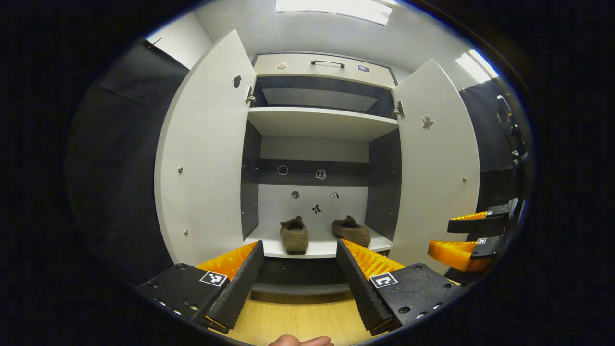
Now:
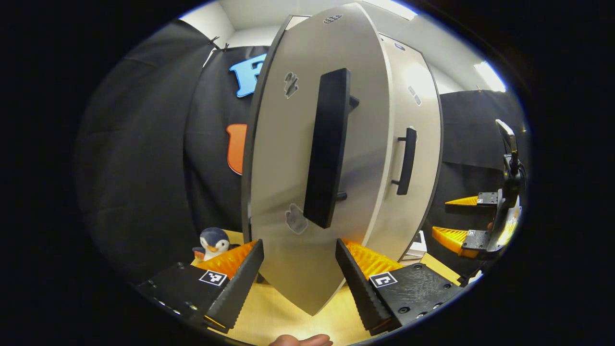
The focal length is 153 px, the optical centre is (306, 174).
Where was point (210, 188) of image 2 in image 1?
hidden
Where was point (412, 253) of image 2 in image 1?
hidden
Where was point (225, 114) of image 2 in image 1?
hidden
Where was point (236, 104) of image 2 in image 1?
hidden
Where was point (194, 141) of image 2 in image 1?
hidden
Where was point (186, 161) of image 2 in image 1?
hidden
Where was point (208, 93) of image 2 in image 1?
hidden
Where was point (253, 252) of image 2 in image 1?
on the gripper
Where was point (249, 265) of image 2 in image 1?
on the gripper
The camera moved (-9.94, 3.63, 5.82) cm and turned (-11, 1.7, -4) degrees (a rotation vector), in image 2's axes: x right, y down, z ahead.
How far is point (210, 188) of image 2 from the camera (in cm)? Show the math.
In image 1: hidden, so can't triangulate
Estimated depth ≈ 69.6 cm
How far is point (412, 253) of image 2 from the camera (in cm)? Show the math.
In image 1: hidden, so can't triangulate
Estimated depth ≈ 42.1 cm
